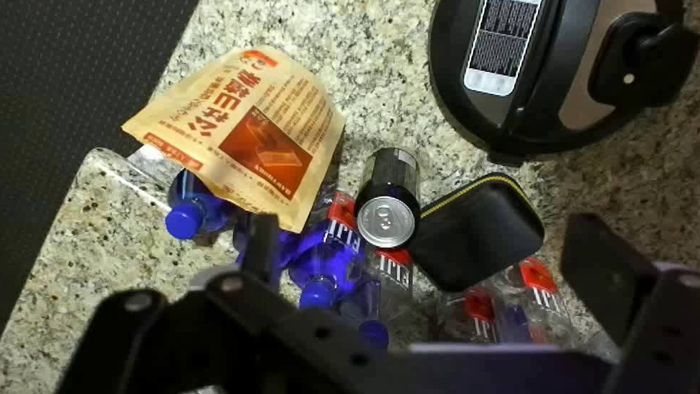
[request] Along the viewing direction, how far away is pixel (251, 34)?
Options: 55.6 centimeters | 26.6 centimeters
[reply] 55.6 centimeters
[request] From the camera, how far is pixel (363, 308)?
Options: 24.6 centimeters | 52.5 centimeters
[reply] 52.5 centimeters
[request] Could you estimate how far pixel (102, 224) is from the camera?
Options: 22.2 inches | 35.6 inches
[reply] 22.2 inches
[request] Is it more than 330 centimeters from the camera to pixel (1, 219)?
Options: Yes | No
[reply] No
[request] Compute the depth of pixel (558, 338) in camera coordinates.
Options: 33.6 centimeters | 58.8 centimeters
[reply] 58.8 centimeters
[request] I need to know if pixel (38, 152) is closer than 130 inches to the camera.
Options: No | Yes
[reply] Yes
